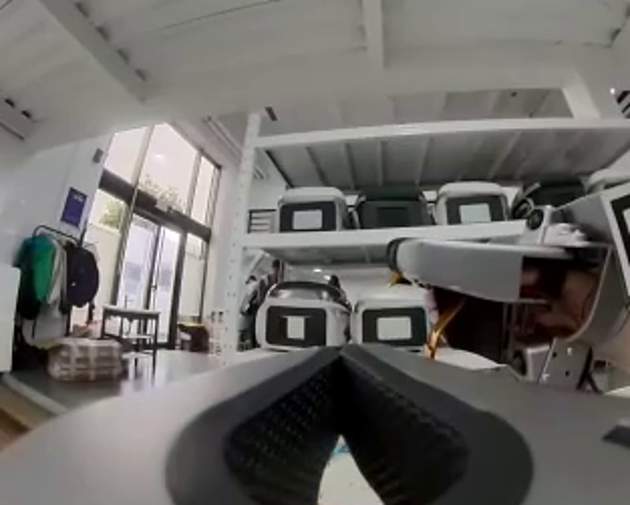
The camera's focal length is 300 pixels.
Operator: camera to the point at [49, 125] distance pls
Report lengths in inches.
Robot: 92.7 in.
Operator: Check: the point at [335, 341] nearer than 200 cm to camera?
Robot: Yes.
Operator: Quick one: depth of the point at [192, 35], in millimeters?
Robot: 1609 mm.
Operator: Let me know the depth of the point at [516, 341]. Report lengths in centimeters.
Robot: 20.9 cm.
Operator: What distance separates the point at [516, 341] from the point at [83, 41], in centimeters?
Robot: 248.0 cm.
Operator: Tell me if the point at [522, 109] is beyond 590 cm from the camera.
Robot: No.
